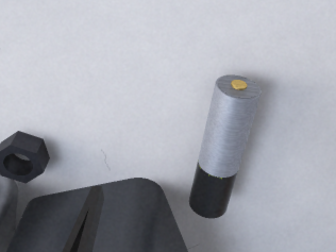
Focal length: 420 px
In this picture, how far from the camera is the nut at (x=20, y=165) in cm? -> ~19.9 centimeters
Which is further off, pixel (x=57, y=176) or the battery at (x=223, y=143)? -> Pixel (x=57, y=176)
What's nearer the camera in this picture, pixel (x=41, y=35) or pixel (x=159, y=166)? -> Pixel (x=41, y=35)
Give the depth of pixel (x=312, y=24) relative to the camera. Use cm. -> ~15.5 centimeters
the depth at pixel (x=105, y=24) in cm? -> ~16.0 centimeters
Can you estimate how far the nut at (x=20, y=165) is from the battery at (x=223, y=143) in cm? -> ~9.4 centimeters
